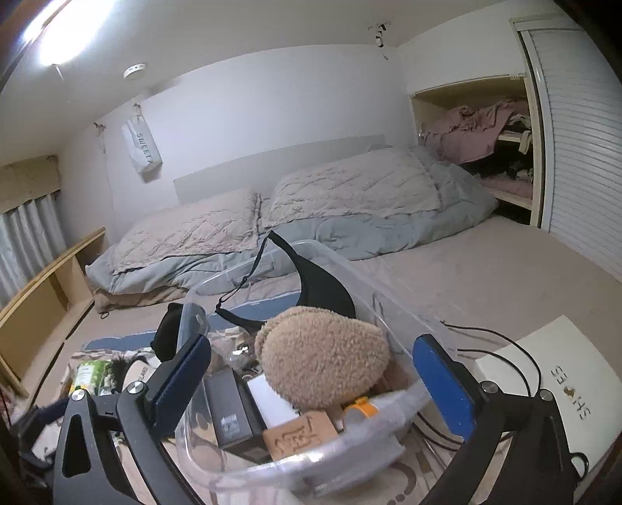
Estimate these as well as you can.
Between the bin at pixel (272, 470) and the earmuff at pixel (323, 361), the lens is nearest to the bin.
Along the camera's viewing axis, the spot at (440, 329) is 19.8 cm out.
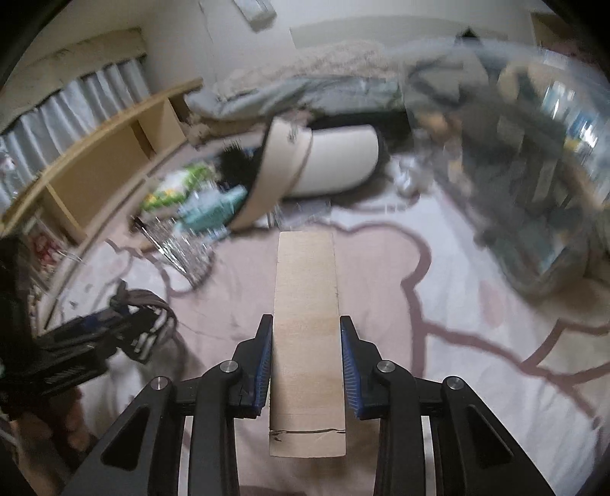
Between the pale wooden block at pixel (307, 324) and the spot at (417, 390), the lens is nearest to the spot at (417, 390).
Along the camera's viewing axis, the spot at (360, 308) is 19.4 cm out.
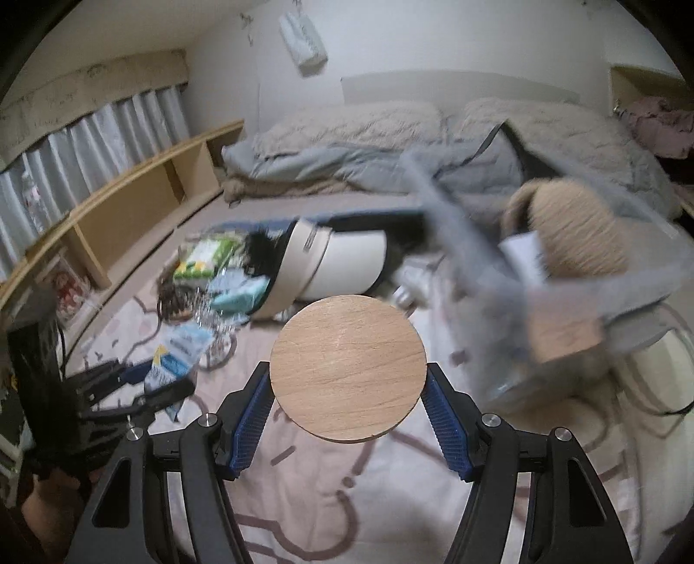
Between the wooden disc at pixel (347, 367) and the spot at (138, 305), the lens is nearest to the wooden disc at pixel (347, 367).
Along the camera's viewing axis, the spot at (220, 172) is 111.2 cm out.
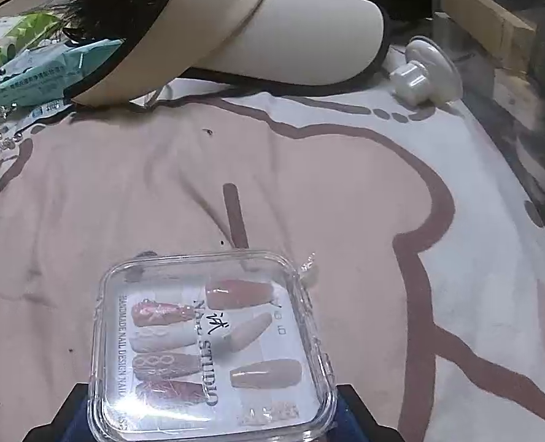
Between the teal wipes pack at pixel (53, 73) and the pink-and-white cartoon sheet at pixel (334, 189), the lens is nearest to the pink-and-white cartoon sheet.
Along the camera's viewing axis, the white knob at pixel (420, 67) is 24.3 cm out.
